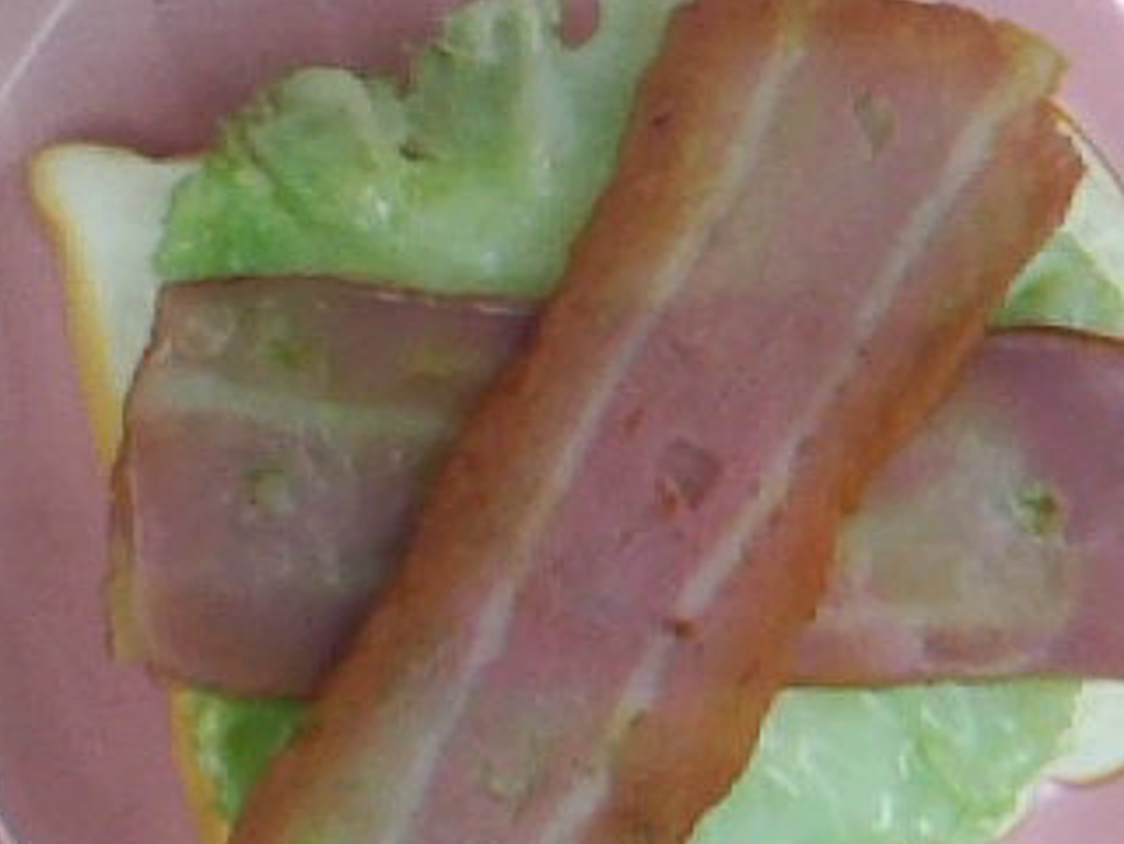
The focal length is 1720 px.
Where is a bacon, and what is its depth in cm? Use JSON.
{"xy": [849, 159], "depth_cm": 18.6}
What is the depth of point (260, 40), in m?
0.194
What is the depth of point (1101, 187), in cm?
21.3
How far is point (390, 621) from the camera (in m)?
0.175
